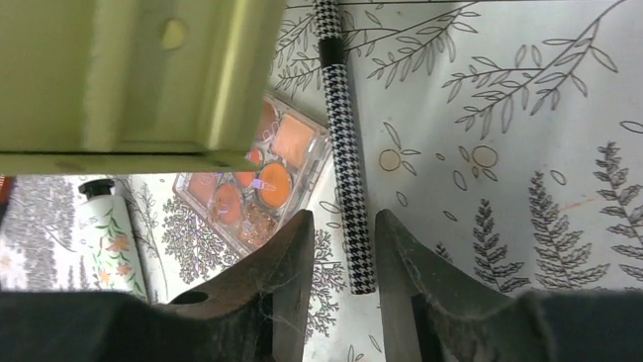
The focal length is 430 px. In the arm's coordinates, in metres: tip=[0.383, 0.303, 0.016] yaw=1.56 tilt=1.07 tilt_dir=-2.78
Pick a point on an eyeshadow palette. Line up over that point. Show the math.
Eyeshadow palette: pixel (244, 202)
Spot straight below the gripper: (354, 218)
Gap right in the image ≈ -0.057 m
Gap up in the image ≈ 0.006 m
Image right, in the arm's axes = (cos(yaw), sin(yaw)) = (cos(1.56), sin(1.56)) = (0.011, 1.000)
Image up, in the arm's axes = (-sin(yaw), cos(yaw)) = (-1.000, 0.011)
Move = gap right × image right + gap up × image up = -0.057 × (0.011, 1.000) + 0.006 × (-1.000, 0.011) = (-0.007, -0.057) m
Target = tip + move = (0.383, 0.303) + (-0.007, -0.057) = (0.376, 0.246) m
Distance to move = √((-0.007)² + (-0.057)²) = 0.057 m
Lined up before the move (within 0.02 m)? 0.057 ≥ 0.02, so no
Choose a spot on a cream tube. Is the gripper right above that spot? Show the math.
Cream tube: pixel (105, 226)
Spot straight below the gripper: (354, 218)
Gap right in the image ≈ -0.155 m
Gap up in the image ≈ -0.007 m
Image right, in the arm's axes = (cos(yaw), sin(yaw)) = (cos(1.56), sin(1.56)) = (0.011, 1.000)
Image up, in the arm's axes = (-sin(yaw), cos(yaw)) = (-1.000, 0.011)
Move = gap right × image right + gap up × image up = -0.155 × (0.011, 1.000) + (-0.007) × (-1.000, 0.011) = (0.005, -0.155) m
Target = tip + move = (0.383, 0.303) + (0.005, -0.155) = (0.388, 0.148) m
Distance to move = √(0.005² + (-0.155)²) = 0.155 m
Lined up (within 0.02 m)? 0.155 ≥ 0.02, so no
